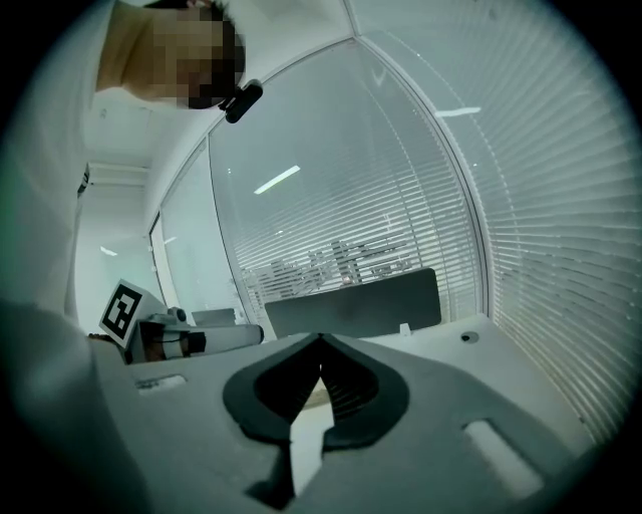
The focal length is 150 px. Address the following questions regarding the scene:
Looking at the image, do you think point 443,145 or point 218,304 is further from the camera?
point 218,304

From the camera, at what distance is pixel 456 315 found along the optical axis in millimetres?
486

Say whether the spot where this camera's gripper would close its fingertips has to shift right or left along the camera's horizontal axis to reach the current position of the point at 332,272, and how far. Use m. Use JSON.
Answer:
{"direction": "right", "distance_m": 0.059}

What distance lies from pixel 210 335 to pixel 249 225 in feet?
2.572

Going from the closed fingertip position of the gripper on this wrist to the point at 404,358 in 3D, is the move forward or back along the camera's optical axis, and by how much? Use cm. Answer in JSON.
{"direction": "back", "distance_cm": 4.5}

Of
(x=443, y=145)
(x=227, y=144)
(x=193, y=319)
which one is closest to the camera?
(x=443, y=145)

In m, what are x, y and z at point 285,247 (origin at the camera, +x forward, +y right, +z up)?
(0.733, -0.175, 0.051)

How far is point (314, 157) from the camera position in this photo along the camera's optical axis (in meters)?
0.628

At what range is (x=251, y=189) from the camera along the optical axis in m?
0.770

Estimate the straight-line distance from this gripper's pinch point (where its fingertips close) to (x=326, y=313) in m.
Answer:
0.607

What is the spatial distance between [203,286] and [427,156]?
1.585 metres

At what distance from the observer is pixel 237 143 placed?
0.779 meters

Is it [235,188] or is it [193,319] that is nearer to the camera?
[235,188]

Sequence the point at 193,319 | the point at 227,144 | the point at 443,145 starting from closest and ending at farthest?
the point at 443,145 → the point at 227,144 → the point at 193,319

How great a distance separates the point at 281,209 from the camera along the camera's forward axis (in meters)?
0.717

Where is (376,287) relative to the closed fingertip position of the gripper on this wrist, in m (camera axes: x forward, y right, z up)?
(0.487, 0.237, -0.070)

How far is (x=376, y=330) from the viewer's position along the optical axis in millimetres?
608

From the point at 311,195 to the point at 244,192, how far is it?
437 mm

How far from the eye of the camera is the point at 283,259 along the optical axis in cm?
74.4

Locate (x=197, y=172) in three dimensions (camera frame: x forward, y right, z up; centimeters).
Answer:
(96.1, -104.1, 72.1)

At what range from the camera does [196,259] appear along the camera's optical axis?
1.021 meters

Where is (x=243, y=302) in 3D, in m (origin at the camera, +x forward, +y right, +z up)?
(0.862, -0.483, -0.280)

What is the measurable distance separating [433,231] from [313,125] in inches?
28.84

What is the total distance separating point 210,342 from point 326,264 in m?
0.576

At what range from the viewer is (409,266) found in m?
0.554

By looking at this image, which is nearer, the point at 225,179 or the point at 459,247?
the point at 459,247

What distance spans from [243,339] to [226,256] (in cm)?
90.9
